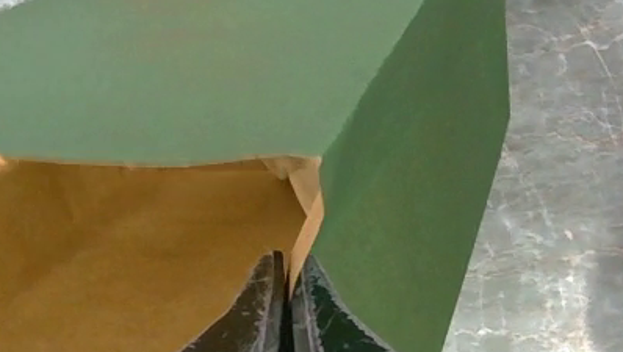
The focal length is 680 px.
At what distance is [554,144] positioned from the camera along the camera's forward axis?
0.38 m

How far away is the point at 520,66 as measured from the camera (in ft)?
1.28

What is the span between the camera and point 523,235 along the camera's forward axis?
381mm

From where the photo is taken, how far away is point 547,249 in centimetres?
37.7

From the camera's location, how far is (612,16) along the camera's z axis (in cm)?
38.0

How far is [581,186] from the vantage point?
37.5 cm

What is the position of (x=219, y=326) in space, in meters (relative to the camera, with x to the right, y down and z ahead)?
(-0.014, 0.023, 0.101)

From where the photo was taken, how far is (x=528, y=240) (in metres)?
0.38

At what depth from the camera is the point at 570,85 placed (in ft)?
1.25

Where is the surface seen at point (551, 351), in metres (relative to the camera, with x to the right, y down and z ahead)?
(0.132, 0.096, 0.371)

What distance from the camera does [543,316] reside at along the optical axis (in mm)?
374

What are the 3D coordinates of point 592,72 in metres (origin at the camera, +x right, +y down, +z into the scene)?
(0.156, -0.057, 0.380)
